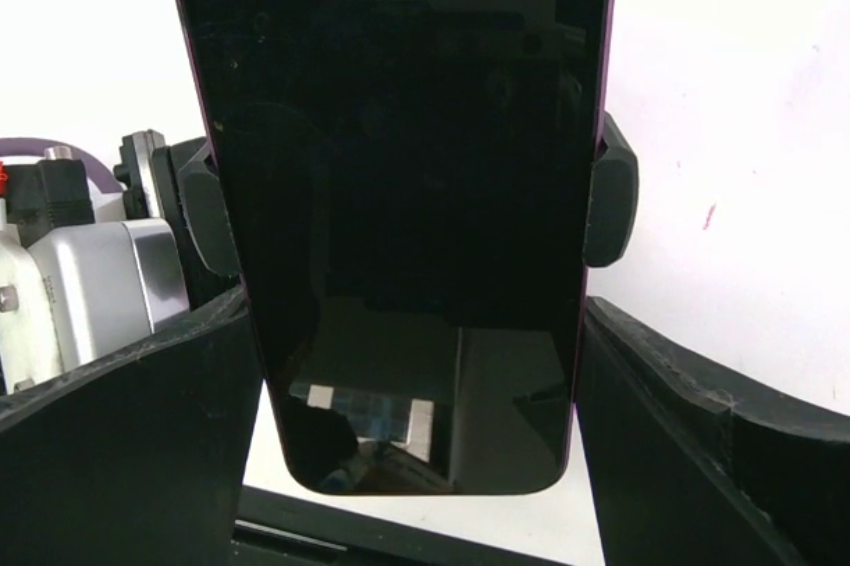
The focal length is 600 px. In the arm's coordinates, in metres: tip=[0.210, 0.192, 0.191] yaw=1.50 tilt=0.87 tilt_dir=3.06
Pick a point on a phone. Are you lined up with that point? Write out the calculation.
Phone: at (397, 17)
Where the gripper would land if lowered vertically: (418, 303)
Gap right in the image ≈ -0.004 m
Gap up in the image ≈ 0.052 m
Image right, in the arm's axes = (cos(yaw), sin(yaw)) = (cos(1.50), sin(1.50)) = (0.071, 0.997)
Image up, in the arm's axes = (-sin(yaw), cos(yaw)) = (-0.997, 0.071)
Move = gap right · image right + gap up · image up = -0.004 · (0.071, 0.997) + 0.052 · (-0.997, 0.071) = (-0.052, 0.000) m
Goal = tip + move = (0.210, 0.192) + (-0.052, 0.000) = (0.158, 0.192) m
Distance to move = √((-0.052)² + 0.000²) = 0.052 m
Lined up (within 0.02 m)? 0.052 ≥ 0.02, so no
